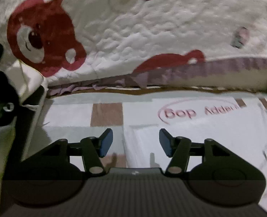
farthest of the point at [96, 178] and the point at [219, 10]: the point at [219, 10]
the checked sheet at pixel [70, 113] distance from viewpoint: 28.1 centimetres
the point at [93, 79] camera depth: 32.5 centimetres
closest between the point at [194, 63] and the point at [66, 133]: the point at [66, 133]
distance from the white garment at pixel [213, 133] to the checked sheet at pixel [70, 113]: 33.2 centimetres
